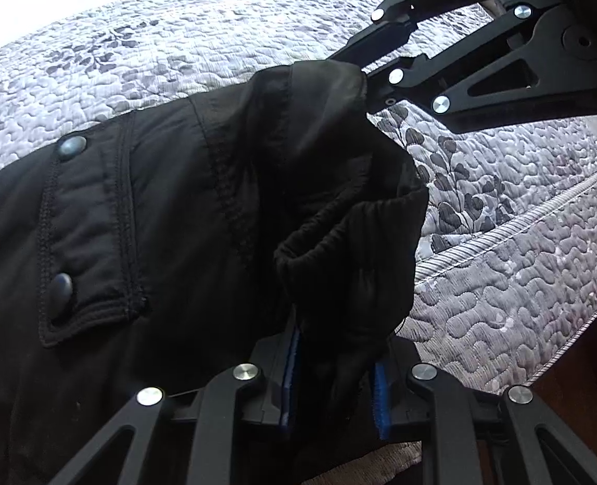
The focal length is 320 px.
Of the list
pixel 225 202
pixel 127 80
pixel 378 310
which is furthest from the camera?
pixel 127 80

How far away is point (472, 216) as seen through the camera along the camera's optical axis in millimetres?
274

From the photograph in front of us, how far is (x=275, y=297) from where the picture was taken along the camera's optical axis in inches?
4.40

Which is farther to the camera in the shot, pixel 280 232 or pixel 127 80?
pixel 127 80

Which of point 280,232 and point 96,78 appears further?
point 96,78

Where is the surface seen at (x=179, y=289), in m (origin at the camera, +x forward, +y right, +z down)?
(0.097, -0.039, 0.015)

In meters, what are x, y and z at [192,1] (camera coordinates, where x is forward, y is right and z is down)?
(0.399, -0.190, -0.394)

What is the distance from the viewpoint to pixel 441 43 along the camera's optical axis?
0.409 metres

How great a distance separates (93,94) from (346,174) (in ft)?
1.078

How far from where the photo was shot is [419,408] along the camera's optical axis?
6.6 centimetres

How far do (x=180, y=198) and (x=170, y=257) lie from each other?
0.021 metres

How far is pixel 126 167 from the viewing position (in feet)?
0.364

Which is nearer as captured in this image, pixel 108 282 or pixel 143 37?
pixel 108 282

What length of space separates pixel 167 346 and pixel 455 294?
0.747 ft

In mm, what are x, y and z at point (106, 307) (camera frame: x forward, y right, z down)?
(86, -61, 21)

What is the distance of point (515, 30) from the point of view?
0.078m

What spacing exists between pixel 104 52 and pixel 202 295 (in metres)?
0.420

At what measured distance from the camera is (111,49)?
319mm

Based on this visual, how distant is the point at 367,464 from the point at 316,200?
176 millimetres

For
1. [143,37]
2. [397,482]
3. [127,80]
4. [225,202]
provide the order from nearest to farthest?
[225,202], [397,482], [127,80], [143,37]

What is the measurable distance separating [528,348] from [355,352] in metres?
0.247

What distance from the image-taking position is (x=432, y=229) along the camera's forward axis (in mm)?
263

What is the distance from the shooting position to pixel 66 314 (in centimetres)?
8.4
